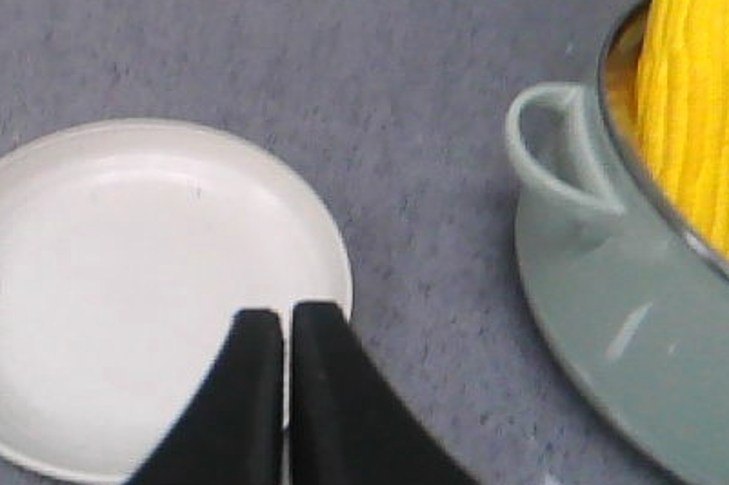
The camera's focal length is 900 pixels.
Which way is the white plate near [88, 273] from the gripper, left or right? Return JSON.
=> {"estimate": "left"}
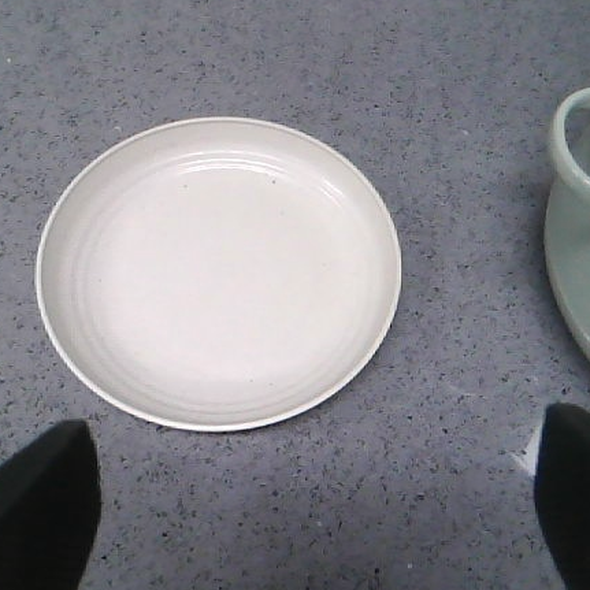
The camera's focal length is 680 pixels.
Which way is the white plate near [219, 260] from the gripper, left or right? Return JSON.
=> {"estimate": "left"}
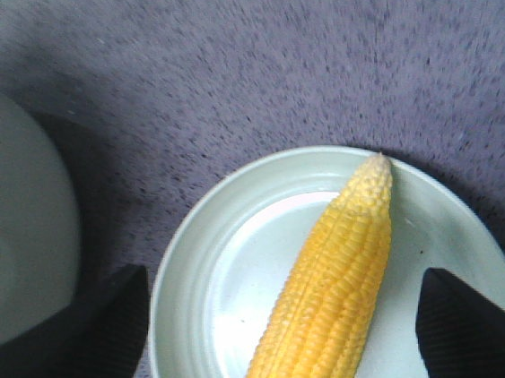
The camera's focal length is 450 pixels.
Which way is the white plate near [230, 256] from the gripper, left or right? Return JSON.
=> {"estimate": "left"}
